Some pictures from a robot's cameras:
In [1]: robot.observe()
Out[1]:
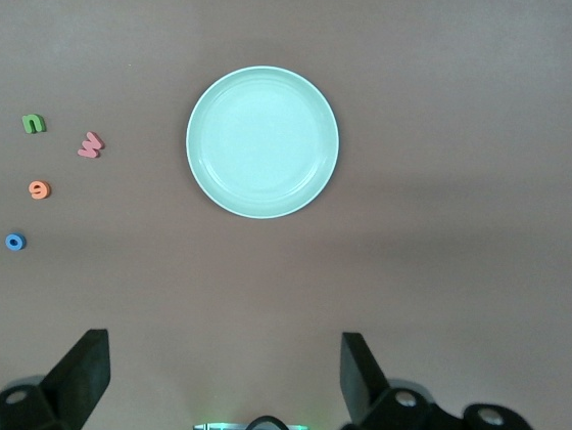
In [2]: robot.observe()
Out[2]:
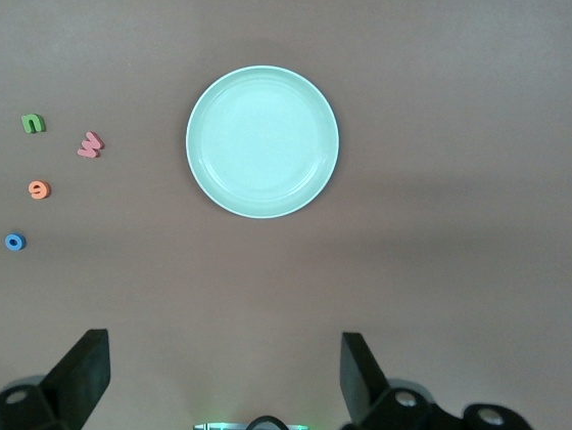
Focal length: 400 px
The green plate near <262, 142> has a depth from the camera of 53.5 centimetres.
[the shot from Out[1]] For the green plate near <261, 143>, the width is 19.8 centimetres.
